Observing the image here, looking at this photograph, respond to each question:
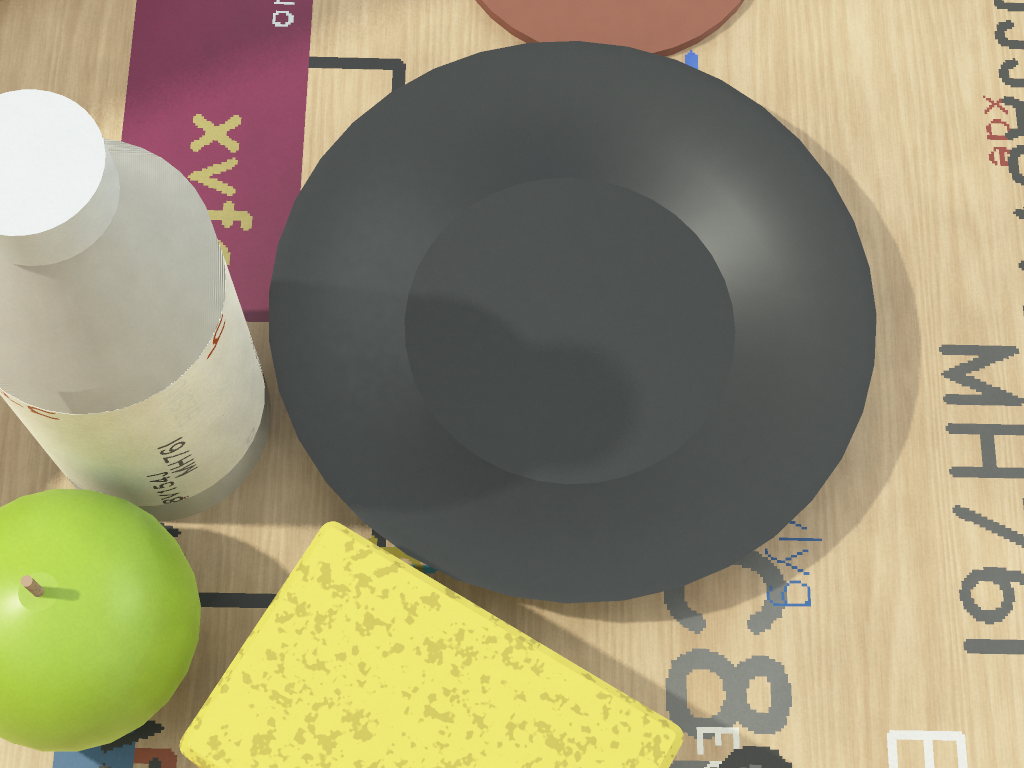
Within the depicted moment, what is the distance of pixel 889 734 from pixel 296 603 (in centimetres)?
15.2

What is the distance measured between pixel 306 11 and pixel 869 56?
0.164 metres

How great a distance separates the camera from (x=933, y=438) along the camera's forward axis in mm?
433

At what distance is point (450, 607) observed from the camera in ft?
1.223

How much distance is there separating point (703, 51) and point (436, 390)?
131mm

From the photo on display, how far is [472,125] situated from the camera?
1.470 feet

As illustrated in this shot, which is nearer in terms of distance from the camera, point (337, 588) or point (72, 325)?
point (72, 325)

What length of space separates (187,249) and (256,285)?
0.114 meters

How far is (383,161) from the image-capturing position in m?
0.441

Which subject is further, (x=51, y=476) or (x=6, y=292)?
(x=51, y=476)

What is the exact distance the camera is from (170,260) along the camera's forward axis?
32.5cm

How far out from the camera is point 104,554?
36.3cm

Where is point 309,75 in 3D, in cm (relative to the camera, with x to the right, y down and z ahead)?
(-5.8, -8.8, 46.7)

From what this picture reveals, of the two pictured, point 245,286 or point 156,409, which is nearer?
point 156,409

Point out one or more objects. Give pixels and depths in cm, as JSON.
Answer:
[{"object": "plate", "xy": [572, 322], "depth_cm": 43.8}]

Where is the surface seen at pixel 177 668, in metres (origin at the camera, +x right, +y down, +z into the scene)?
(-0.077, 0.065, 0.374)

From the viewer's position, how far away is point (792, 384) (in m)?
0.425

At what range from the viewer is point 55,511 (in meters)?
0.368
